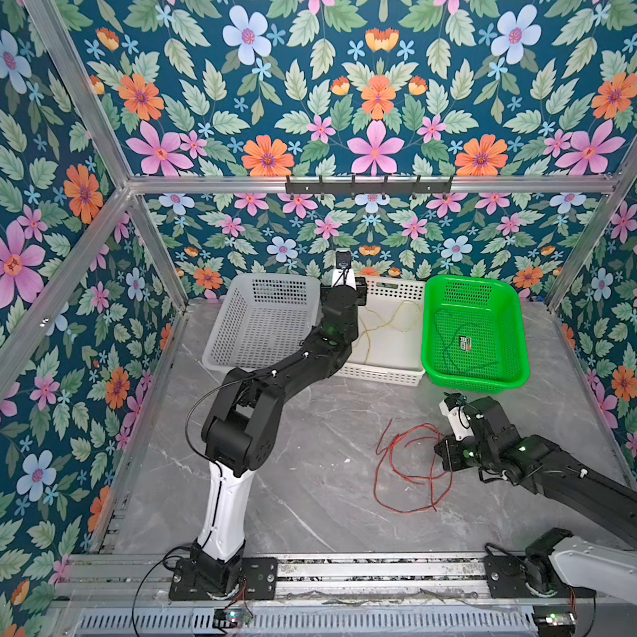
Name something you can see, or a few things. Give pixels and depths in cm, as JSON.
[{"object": "green cable", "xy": [446, 350], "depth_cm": 109.4}, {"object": "aluminium base rail", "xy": [82, 580], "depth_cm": 76.7}, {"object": "black hook bar", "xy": [321, 187], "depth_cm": 93.4}]
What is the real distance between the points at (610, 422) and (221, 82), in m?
1.212
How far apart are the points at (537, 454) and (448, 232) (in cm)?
66.5
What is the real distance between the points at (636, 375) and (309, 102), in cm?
96.7
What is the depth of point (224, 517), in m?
0.601
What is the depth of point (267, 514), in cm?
83.7
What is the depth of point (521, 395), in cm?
101.5
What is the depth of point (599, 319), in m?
1.043
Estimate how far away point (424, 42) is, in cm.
72.7
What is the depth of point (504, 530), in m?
0.812
